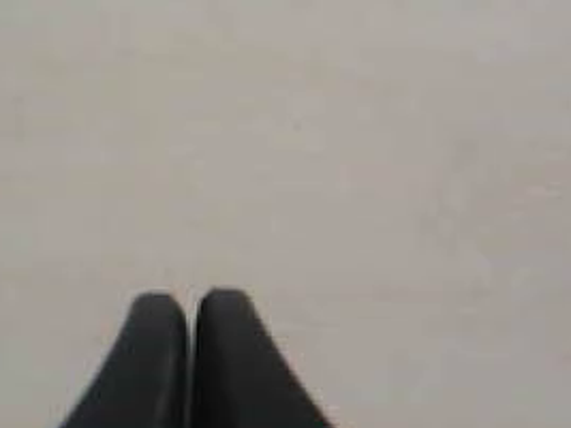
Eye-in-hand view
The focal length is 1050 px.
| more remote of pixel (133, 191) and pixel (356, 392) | pixel (133, 191) |
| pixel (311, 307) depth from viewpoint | 0.368 m |
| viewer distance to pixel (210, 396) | 0.097 m |
